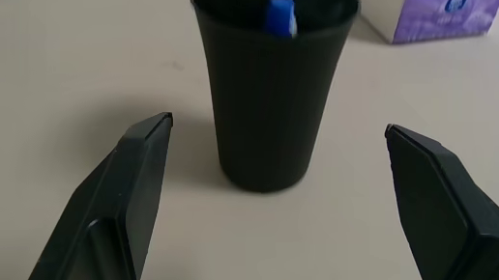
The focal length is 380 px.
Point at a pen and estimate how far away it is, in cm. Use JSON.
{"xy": [281, 14], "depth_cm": 21.0}
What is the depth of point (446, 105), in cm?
32.5
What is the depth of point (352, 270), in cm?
21.5
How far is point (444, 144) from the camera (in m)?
0.290
